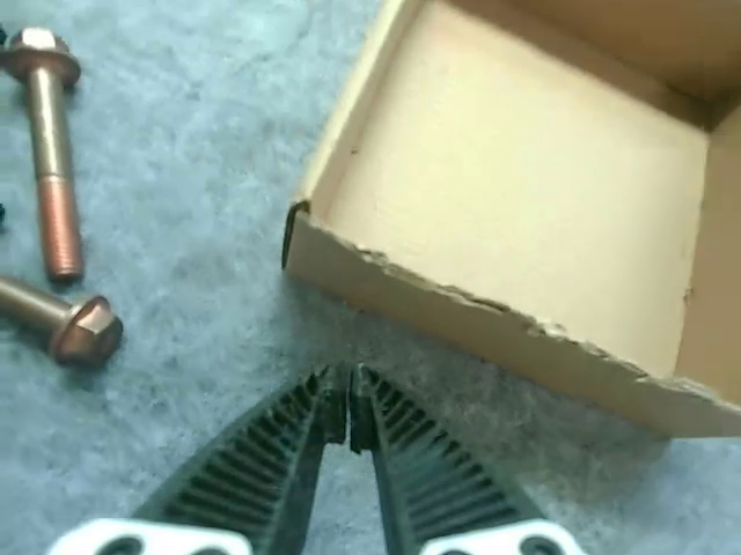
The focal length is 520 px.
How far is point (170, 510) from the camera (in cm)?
7.8
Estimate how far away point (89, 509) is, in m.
0.135
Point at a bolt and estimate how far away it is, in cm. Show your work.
Position in the image: (37, 58)
Edge pixels: (31, 28), (82, 252)
Size in pixels = √((82 − 31)² + (252 − 28)²) = 230 px
Physical size ≈ 6.8 cm
Depth = focal length × physical size ÷ size in pixels = 520 × 6.8 ÷ 230 = 15.4 cm
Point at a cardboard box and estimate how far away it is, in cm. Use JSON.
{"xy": [521, 191], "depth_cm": 19.8}
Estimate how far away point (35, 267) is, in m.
0.149
